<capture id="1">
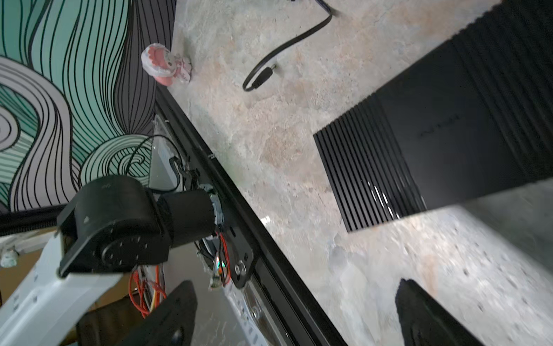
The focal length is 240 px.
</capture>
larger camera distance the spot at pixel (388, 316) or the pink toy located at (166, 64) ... The pink toy located at (166, 64)
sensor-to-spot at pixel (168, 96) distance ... 456 mm
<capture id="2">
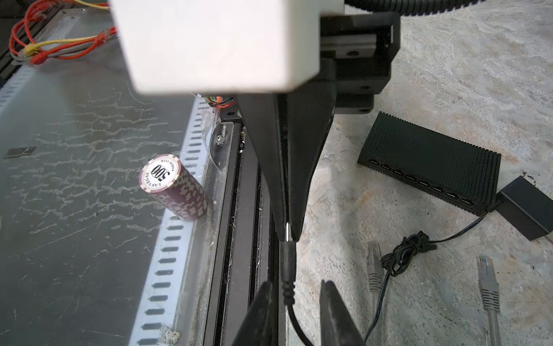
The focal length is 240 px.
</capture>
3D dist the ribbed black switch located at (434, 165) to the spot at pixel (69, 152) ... 485 mm
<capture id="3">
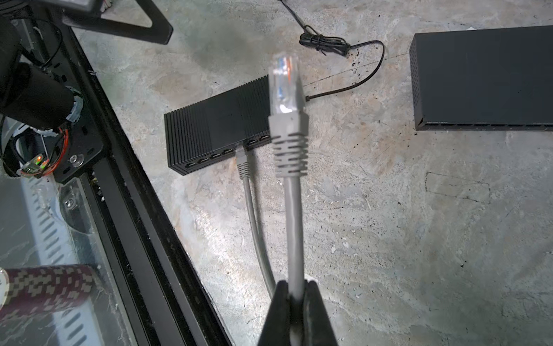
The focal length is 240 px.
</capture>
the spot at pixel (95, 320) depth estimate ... 259 mm
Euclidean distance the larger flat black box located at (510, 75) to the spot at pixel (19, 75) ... 520 mm
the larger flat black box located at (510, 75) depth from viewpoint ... 201 mm
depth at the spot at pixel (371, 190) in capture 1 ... 133 mm
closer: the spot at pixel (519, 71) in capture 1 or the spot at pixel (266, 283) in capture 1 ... The spot at pixel (519, 71) in capture 1
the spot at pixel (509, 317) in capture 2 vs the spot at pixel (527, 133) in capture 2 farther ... The spot at pixel (527, 133) in capture 2
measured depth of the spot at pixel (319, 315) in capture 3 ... 72 mm
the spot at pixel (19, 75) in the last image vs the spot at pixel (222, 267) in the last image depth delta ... 43 mm
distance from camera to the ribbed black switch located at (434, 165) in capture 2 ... 248 mm
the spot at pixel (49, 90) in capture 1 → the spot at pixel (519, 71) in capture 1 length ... 584 mm
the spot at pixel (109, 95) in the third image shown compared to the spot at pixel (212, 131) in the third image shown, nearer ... The spot at pixel (212, 131) in the third image shown
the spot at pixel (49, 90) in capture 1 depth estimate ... 419 mm
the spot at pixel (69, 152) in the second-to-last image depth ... 365 mm
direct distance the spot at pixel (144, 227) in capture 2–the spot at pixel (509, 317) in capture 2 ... 374 mm
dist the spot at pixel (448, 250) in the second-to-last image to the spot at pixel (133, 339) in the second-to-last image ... 314 mm
